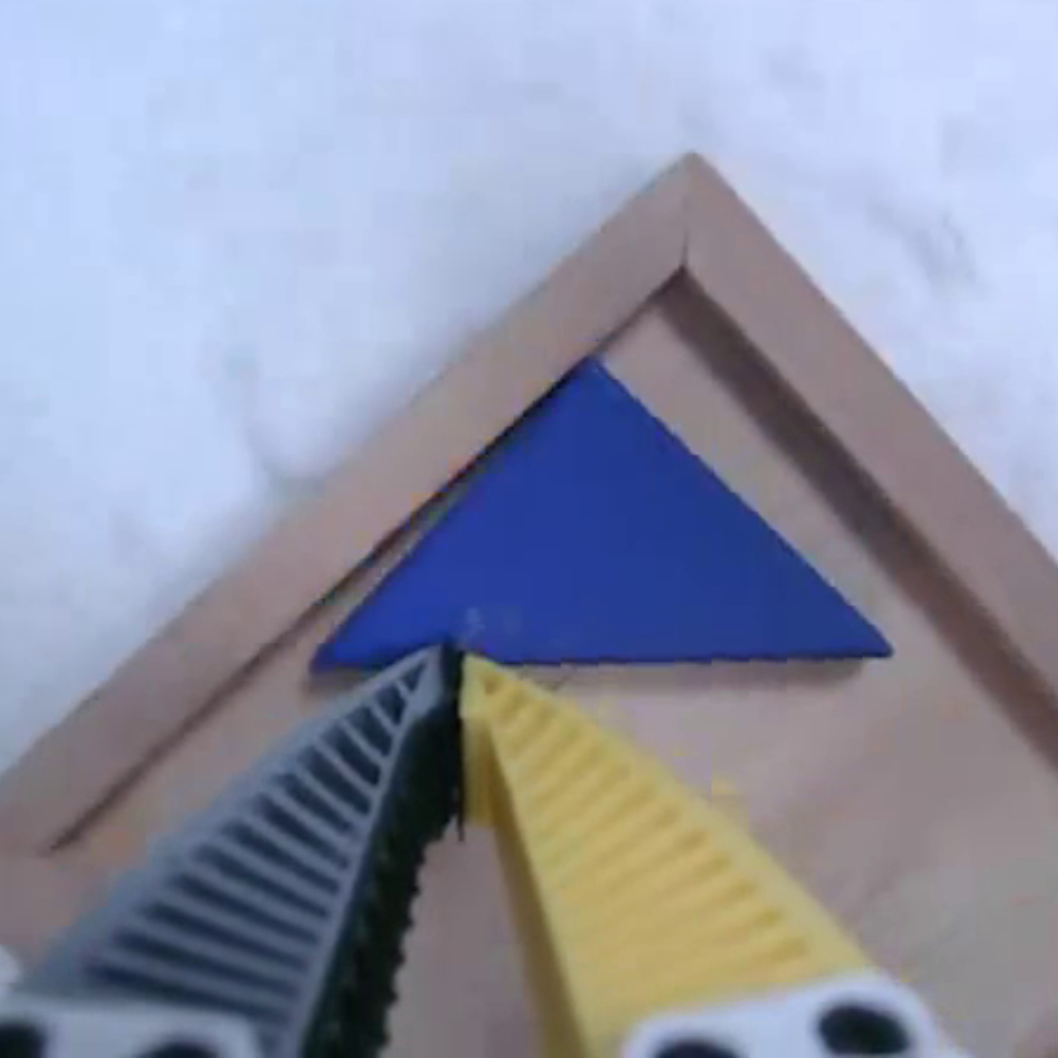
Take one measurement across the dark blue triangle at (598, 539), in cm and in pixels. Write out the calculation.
Real size ≈ 3.6 cm
Opposite edges: (594, 361), (602, 660)
Size in pixels = √((602 - 594)² + (660 - 361)²) = 299 px
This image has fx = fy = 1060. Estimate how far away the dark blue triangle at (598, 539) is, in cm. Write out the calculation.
Distance = focal length · real size / size in pixels = 1060 · 3.6 / 299 = 12.8 cm
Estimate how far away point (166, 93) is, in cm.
12.8
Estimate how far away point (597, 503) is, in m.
0.127
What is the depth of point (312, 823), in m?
0.097
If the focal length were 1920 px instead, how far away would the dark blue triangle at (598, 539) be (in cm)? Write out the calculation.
Distance = focal length · real size / size in pixels = 1920 · 3.6 / 299 = 23.1 cm
